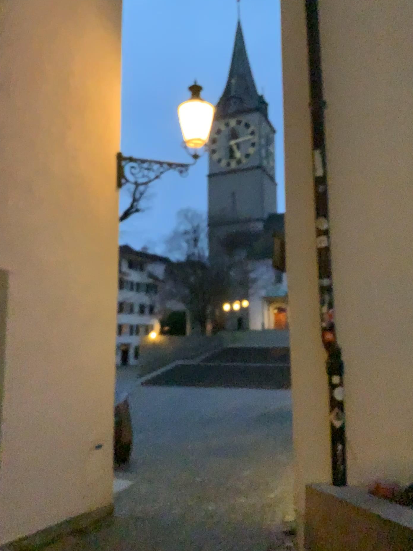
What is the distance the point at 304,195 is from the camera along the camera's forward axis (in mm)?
3751

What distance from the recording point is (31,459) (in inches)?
164

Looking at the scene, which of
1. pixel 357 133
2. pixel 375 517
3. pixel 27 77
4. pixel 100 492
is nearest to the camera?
pixel 375 517

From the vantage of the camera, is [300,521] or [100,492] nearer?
[300,521]

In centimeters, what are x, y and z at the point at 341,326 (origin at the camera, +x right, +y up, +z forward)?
(103, -39, 364)

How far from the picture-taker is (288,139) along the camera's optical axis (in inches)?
154

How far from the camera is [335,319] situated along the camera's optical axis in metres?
3.69

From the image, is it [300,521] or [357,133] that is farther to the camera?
[357,133]

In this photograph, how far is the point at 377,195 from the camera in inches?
142

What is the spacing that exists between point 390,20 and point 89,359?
4125 millimetres

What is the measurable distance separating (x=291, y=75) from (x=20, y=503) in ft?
13.9

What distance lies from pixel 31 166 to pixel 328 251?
2.71 meters

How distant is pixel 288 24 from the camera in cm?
401

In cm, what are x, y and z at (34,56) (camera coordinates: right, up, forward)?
(-161, 205, 445)

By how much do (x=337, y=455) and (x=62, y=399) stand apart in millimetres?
2545

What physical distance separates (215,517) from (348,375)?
2.10 meters

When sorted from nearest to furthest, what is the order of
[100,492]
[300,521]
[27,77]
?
[300,521]
[27,77]
[100,492]

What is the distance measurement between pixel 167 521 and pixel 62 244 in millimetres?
2840

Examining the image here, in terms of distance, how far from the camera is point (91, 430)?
16.3 ft

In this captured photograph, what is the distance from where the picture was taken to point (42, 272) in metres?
4.39

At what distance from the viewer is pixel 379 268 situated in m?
3.56

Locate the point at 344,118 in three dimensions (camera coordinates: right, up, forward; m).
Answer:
(1.10, 1.25, 3.79)

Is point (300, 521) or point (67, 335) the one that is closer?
point (300, 521)
